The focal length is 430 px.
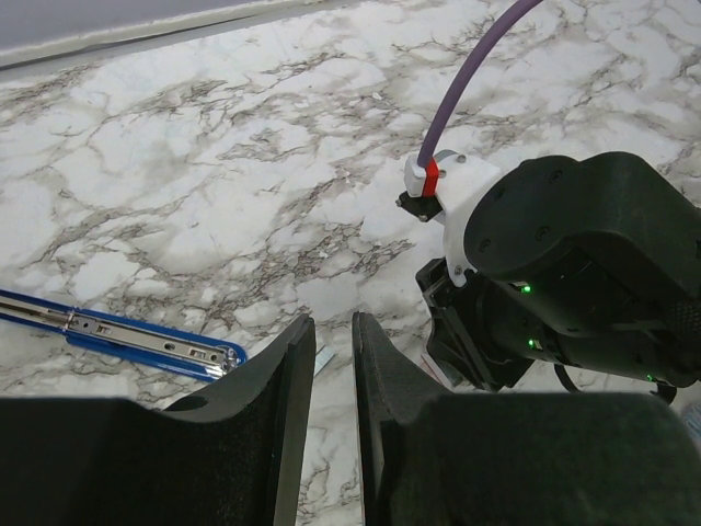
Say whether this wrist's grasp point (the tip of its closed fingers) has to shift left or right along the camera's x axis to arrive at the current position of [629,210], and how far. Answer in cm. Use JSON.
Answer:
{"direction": "right", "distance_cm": 9.8}

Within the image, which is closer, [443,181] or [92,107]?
[443,181]

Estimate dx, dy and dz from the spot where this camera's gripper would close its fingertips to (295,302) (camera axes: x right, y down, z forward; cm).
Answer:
(-4.7, 1.3, 24.7)

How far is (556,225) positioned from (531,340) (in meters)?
0.105

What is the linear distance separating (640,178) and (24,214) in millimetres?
482

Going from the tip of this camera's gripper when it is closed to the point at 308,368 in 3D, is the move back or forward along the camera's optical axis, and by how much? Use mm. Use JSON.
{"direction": "back", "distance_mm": 18}

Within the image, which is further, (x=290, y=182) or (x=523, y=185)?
(x=290, y=182)

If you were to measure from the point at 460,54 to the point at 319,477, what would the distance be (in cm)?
49.3

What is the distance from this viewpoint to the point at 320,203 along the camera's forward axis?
434 millimetres

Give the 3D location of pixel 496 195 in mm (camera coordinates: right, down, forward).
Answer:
(64, -33, 192)

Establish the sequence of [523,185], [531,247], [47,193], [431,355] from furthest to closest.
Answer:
[47,193], [431,355], [523,185], [531,247]

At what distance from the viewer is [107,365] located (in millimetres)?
361

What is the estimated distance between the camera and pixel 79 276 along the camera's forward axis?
1.262 feet

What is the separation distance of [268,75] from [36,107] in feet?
0.796

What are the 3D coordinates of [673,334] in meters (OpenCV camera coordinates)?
(0.131, 0.027, 0.175)

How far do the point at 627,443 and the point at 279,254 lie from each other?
0.391m

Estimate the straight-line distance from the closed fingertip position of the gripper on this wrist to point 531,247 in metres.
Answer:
0.079

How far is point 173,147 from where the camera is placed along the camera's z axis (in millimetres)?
440

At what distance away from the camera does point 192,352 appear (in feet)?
1.140

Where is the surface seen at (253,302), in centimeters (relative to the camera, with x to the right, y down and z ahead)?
(-9.2, 3.1, 39.2)

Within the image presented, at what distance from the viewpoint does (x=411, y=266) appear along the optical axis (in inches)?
16.51

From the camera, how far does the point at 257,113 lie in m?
0.464

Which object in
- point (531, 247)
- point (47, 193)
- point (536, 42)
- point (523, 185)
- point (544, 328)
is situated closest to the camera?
point (531, 247)

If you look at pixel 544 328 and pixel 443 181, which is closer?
pixel 544 328

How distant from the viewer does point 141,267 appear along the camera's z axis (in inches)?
15.47

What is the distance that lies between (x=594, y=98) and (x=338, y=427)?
48.7cm

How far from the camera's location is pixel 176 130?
447 millimetres
